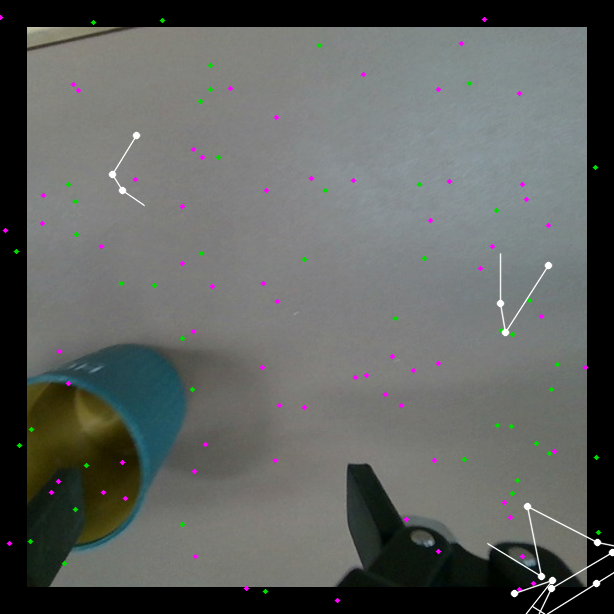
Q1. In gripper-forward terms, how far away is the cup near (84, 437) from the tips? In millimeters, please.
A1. approximately 110mm

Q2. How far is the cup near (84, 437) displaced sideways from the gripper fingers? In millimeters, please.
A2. left by 86mm

